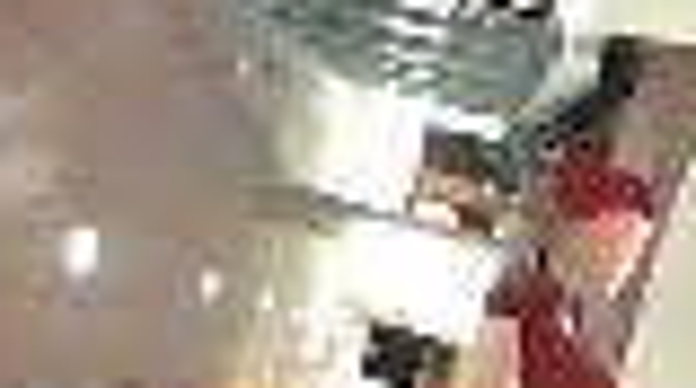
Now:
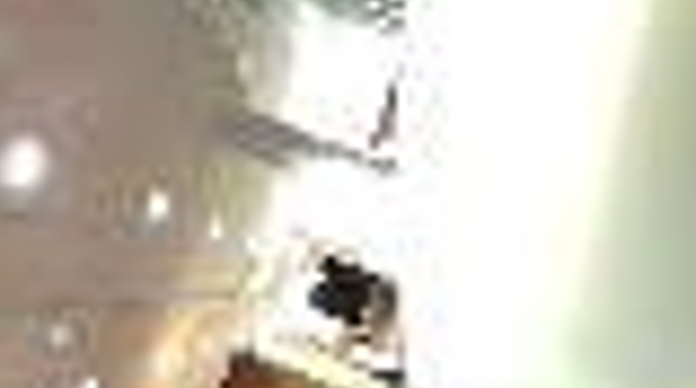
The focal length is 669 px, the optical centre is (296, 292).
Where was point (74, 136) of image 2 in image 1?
[126, 219]
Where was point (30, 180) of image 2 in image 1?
[88, 263]
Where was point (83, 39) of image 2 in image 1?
[127, 126]
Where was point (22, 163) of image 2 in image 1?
[79, 247]
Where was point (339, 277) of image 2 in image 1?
[390, 341]
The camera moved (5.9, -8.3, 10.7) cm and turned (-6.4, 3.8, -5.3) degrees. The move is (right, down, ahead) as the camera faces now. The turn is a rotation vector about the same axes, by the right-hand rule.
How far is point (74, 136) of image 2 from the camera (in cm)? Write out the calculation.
In image 1: (126, 219)
Lens distortion: too large to triangulate
Estimated depth ≈ 388.8 cm
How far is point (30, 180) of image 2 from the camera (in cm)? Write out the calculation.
In image 1: (88, 263)
Lens distortion: too large to triangulate
Estimated depth ≈ 363.1 cm
